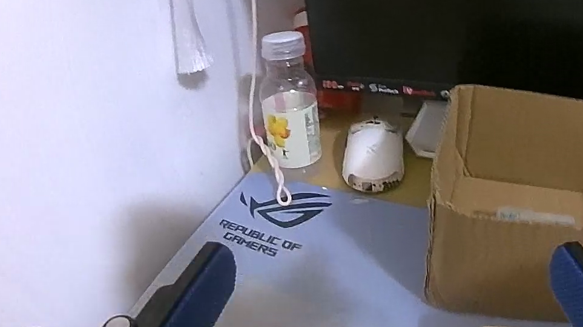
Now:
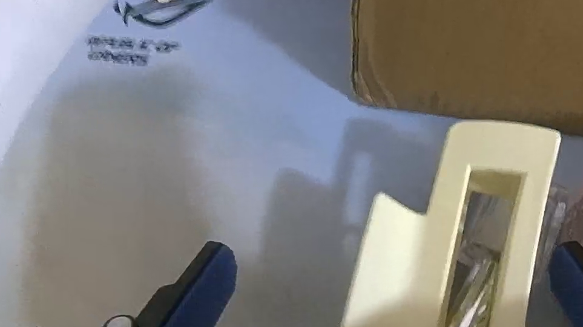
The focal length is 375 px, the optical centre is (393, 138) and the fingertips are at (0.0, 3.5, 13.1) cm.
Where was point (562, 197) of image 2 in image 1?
out of view
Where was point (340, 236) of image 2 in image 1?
out of view
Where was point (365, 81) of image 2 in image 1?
[433, 295]
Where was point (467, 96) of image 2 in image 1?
[495, 305]
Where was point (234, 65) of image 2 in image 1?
[342, 268]
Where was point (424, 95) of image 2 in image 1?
[470, 302]
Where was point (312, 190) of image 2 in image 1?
out of view
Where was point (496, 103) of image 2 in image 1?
[514, 308]
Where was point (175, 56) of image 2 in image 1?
[297, 253]
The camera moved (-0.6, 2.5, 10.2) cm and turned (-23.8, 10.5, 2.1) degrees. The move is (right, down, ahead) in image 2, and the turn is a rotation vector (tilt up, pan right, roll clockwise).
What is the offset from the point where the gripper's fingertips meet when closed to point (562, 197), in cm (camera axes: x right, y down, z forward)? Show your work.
Match in image 1: out of view, so can't triangulate
Estimated depth ≈ 15.8 cm
Right of the camera ≈ 7.8 cm
Down from the camera ≈ 2.7 cm
From the fingertips = (right, down, depth) - fingertips = (7.8, 2.7, 15.8) - (0.0, 3.5, 13.1) = (7.8, -0.8, 2.7) cm
Between the fingers? no
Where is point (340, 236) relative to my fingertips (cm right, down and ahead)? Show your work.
Match in image 1: out of view, so can't triangulate
Estimated depth ≈ 14.1 cm
Right of the camera = (x - centre x) · depth / focal length = (340 - 393) · 14.1 / 375 = -2.0 cm
Down from the camera = (y - centre y) · depth / focal length = (236 - 138) · 14.1 / 375 = 3.7 cm
From the fingertips = (right, down, depth) - fingertips = (-2.0, 3.7, 14.1) - (0.0, 3.5, 13.1) = (-2.0, 0.2, 1.0) cm
Between the fingers? maybe
